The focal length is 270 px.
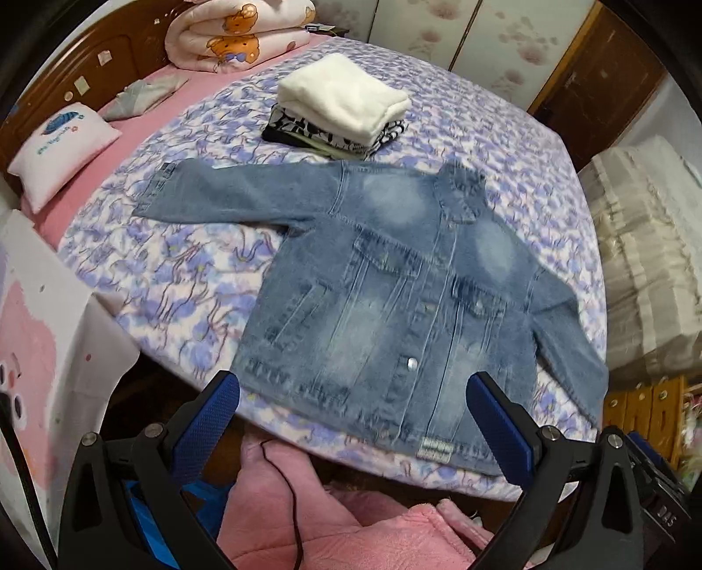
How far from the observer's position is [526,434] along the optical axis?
67mm

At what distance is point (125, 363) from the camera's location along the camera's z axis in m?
0.351

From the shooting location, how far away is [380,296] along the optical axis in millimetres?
461

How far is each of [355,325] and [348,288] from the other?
0.215 ft

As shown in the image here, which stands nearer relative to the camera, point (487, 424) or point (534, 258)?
point (487, 424)

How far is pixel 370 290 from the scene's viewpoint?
464mm

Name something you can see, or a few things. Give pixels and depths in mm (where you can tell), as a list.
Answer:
- small pillow (61, 148)
- blue denim jacket (386, 289): 469 mm
- purple flowered bedspread (184, 272): 415 mm
- rolled pink quilt (237, 31)
- white fleece (342, 105): 489 mm

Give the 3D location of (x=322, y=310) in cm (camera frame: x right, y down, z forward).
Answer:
(-4.4, 2.2, 43.7)

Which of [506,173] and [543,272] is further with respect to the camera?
[506,173]

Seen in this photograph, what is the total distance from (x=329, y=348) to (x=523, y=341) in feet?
1.265

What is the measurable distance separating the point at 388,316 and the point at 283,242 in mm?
224

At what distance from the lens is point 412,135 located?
0.669 metres

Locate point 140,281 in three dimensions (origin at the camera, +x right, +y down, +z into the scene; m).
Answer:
(-0.384, -0.028, 0.389)

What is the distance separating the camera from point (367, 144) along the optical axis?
0.525m

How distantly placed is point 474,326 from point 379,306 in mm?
186

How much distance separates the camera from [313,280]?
453 mm

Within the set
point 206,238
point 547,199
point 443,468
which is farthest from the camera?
point 547,199

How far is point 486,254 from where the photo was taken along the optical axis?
532mm
